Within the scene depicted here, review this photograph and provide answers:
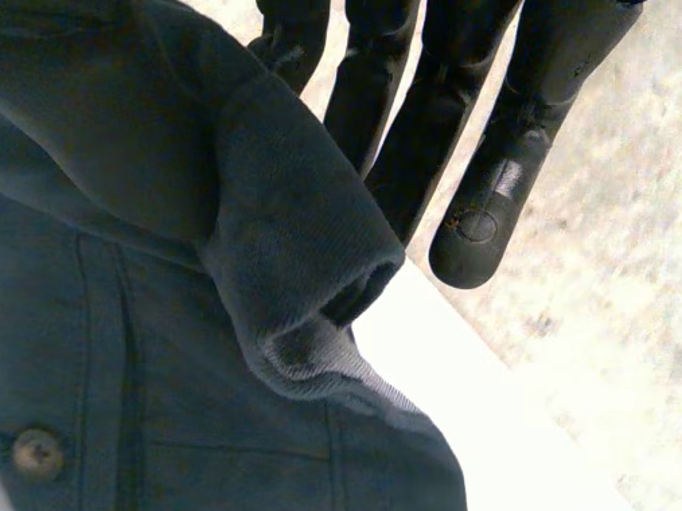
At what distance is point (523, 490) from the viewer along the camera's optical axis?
0.475 metres

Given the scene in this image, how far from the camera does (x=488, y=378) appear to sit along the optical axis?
2.012ft

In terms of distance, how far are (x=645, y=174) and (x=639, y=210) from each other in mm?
40

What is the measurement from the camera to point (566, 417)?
0.647 m

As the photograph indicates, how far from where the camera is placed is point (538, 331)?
2.152 ft

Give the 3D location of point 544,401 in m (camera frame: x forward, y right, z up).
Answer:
(0.656, 0.246, -0.178)

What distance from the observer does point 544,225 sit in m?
0.648

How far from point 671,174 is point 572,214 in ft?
0.340

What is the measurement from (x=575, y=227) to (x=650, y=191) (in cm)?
8.3

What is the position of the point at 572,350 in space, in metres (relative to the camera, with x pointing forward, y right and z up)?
(0.641, 0.273, -0.113)

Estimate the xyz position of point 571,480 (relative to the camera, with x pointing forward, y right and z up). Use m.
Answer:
(0.567, 0.243, -0.239)

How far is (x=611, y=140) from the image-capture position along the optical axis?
61.5 centimetres

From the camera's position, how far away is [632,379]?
2.025 ft

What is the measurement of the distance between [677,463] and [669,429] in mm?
38

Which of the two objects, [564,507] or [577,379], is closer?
[564,507]

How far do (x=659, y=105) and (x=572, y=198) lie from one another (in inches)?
4.98

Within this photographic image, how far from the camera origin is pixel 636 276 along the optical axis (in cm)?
61.1

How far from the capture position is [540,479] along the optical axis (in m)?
0.517

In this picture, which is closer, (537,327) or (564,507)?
(564,507)

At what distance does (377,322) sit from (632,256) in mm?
310
